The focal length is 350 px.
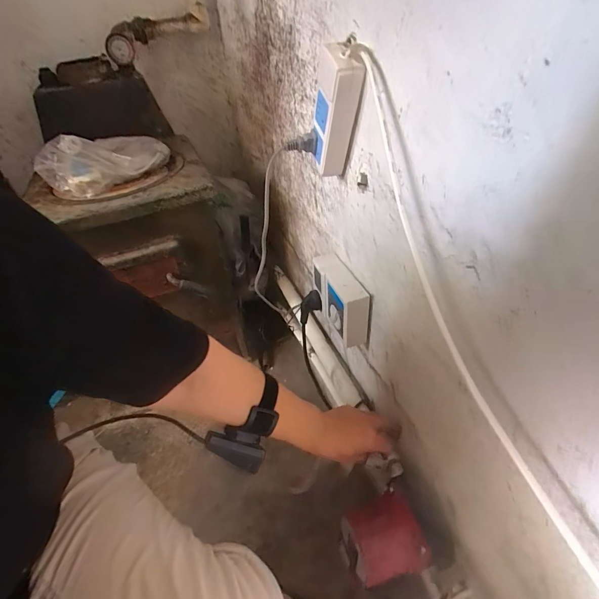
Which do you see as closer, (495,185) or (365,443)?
(495,185)

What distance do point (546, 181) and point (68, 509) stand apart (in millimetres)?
461

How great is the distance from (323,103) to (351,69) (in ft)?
0.17

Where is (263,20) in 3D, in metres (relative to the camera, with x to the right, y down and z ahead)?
(-0.059, -0.456, 0.564)

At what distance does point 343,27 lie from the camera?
14.18 inches

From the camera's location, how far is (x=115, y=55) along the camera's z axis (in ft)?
2.44

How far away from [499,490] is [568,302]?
21.2 centimetres

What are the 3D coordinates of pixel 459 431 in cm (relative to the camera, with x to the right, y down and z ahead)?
(16.7, 13.8, 36.1)

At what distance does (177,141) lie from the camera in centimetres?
83.5

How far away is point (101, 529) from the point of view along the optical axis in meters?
0.30

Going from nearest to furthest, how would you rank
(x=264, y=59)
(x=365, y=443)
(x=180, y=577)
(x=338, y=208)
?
1. (x=180, y=577)
2. (x=365, y=443)
3. (x=338, y=208)
4. (x=264, y=59)

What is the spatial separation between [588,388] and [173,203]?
58.9cm

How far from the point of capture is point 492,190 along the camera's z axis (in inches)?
9.53

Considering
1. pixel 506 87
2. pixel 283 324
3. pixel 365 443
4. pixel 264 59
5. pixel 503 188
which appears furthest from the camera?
pixel 283 324

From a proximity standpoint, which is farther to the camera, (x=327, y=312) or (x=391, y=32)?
(x=327, y=312)

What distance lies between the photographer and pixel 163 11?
82.2 centimetres

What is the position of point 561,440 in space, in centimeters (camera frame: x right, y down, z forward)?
(18.5, 10.0, 24.4)

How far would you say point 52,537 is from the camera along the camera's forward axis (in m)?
0.30

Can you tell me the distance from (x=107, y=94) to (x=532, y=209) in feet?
3.00

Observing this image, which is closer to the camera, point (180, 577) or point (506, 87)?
point (506, 87)

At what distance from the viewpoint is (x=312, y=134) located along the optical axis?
0.41 metres

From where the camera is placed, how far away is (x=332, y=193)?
50.1 centimetres

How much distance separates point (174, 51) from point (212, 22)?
11.8cm
